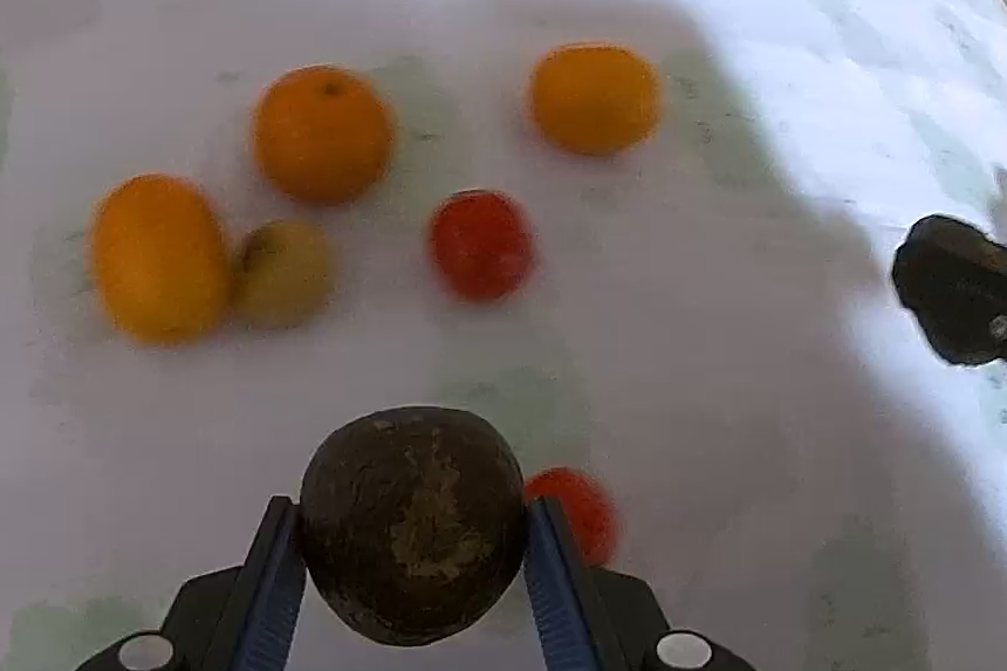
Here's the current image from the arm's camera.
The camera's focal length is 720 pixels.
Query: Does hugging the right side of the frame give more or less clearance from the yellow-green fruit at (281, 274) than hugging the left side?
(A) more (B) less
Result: (A)
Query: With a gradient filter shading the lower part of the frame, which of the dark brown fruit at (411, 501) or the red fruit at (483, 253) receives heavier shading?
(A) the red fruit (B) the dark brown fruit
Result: (B)
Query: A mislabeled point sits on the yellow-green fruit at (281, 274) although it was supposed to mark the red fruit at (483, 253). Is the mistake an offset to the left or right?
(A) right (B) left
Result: (B)
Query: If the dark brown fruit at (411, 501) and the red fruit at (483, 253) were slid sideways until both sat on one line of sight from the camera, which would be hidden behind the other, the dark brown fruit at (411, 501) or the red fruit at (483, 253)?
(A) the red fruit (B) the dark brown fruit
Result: (A)
